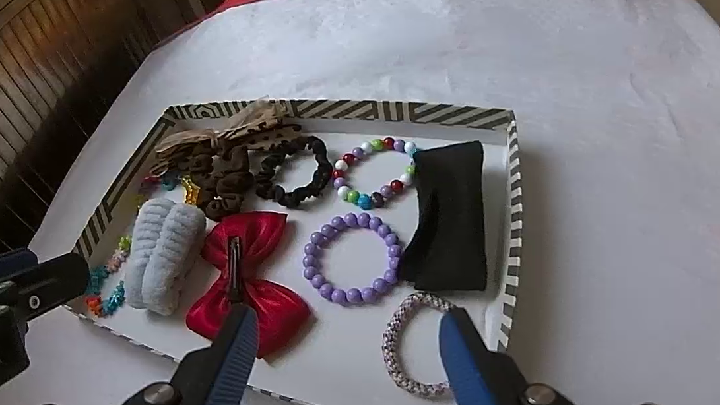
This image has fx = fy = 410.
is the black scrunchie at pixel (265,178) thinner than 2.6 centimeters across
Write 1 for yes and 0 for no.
0
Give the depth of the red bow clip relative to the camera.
Roughly 27.9 centimeters.
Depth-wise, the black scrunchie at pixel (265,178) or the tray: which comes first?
The tray.
